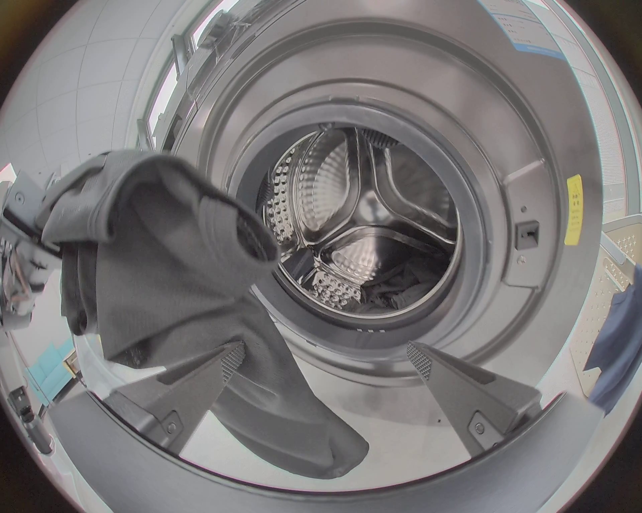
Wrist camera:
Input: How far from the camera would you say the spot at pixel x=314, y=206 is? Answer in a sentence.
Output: It's roughly 49.7 centimeters from the lens.
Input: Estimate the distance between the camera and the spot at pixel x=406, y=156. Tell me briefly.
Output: Approximately 33.2 centimeters.
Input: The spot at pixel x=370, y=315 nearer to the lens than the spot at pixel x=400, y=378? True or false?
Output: False
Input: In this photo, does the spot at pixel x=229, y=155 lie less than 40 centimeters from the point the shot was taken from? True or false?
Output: True
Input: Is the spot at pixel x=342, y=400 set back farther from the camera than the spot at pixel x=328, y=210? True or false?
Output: False
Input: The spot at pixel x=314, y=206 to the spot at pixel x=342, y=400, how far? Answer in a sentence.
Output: It's about 51.0 centimeters.
